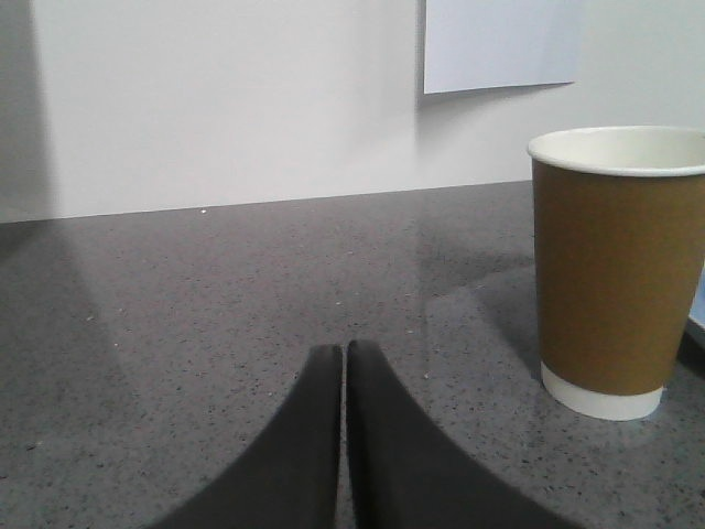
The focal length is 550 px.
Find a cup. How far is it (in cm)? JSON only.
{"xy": [610, 276], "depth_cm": 24.5}
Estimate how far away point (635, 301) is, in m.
0.245
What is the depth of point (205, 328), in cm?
36.3
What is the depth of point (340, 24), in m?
0.591
